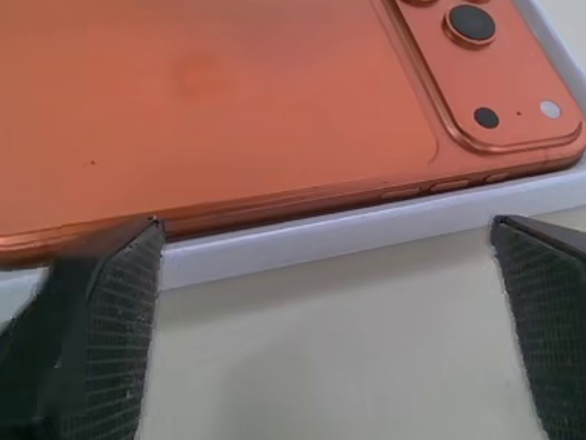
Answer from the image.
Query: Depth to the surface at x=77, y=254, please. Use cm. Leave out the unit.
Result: 7.7
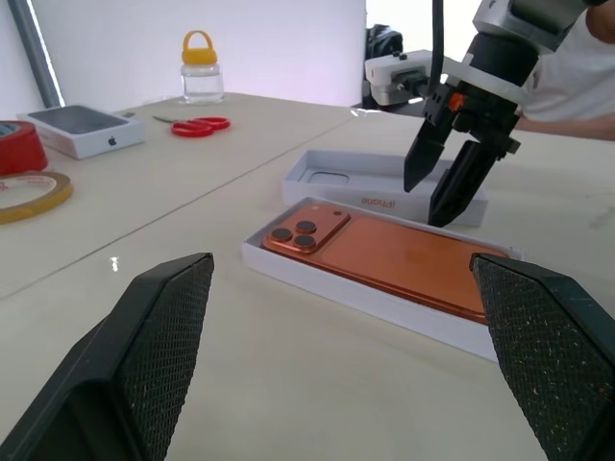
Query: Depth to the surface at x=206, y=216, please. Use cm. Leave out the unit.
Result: 33.5
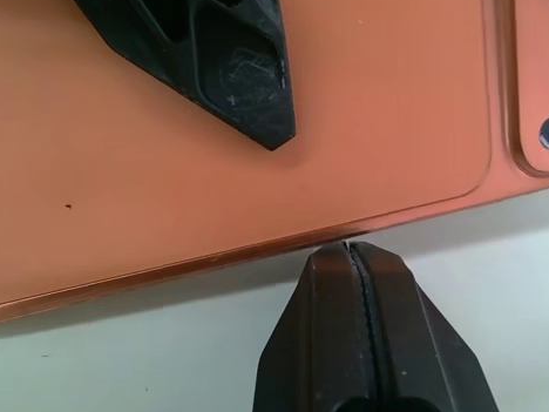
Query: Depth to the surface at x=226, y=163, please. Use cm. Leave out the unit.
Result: 9.2
